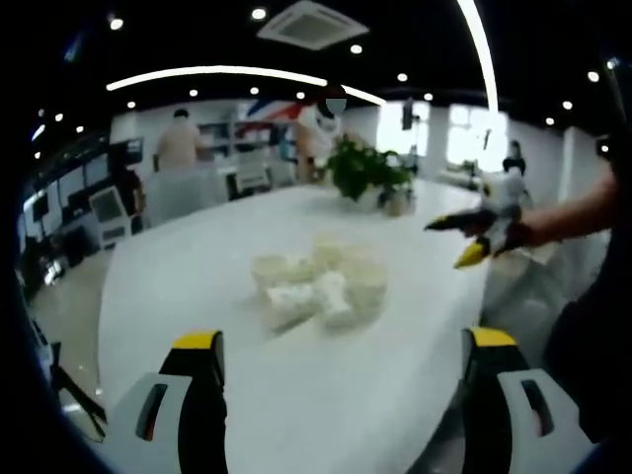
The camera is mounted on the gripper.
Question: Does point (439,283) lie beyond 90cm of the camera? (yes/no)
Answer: no

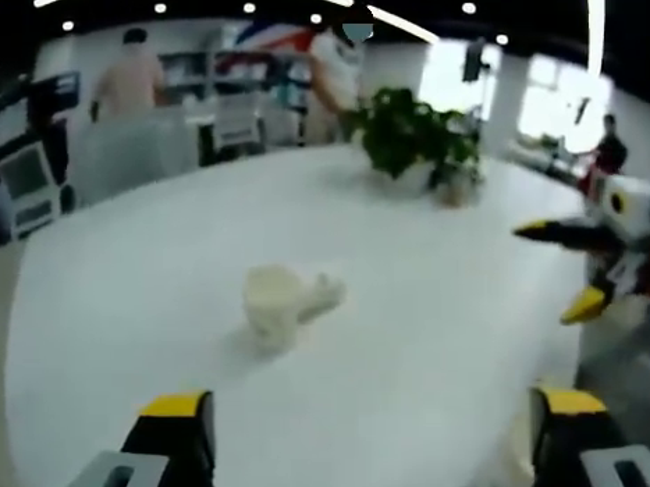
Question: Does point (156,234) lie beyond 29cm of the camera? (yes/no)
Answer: yes

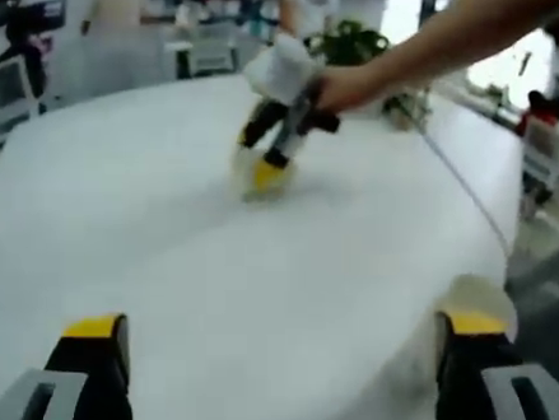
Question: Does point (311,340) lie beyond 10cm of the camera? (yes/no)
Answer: yes

